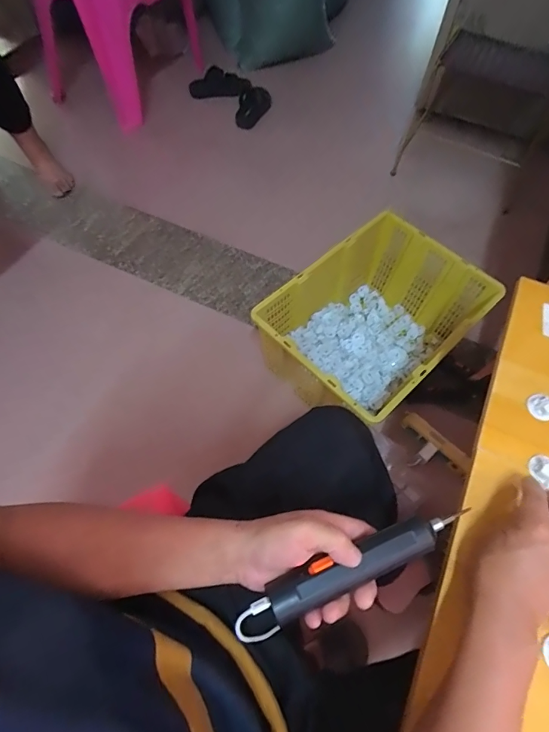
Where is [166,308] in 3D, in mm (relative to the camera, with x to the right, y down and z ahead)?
(-312, -167, 1188)

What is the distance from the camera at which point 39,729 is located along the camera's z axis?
0.23 metres

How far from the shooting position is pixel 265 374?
3.512ft

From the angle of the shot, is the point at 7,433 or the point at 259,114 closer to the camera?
the point at 7,433

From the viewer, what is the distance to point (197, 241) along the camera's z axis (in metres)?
1.34

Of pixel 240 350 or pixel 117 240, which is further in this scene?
pixel 117 240

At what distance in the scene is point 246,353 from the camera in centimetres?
112.1

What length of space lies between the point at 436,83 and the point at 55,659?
6.050 feet

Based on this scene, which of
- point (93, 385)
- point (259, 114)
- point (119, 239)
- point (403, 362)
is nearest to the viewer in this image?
point (403, 362)

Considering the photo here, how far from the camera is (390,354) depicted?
1039 millimetres

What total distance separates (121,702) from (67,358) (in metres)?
1.04

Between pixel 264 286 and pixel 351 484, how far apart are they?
0.79 meters

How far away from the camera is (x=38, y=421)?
1.11 m

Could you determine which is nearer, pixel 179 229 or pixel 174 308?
pixel 174 308

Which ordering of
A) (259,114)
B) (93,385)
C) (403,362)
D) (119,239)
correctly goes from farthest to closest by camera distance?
(259,114) → (119,239) → (93,385) → (403,362)

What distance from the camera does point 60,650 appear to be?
267 millimetres

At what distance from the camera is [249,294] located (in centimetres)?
122.6

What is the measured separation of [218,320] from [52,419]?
52.3 centimetres

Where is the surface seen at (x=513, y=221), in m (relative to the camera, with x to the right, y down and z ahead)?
(0.791, -0.478, 1.361)

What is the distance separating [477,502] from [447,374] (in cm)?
67.9

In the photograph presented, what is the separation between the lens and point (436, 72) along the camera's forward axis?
144.7cm

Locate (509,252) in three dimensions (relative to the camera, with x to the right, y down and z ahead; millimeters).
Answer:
(793, -385, 1389)

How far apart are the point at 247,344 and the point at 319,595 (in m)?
0.81
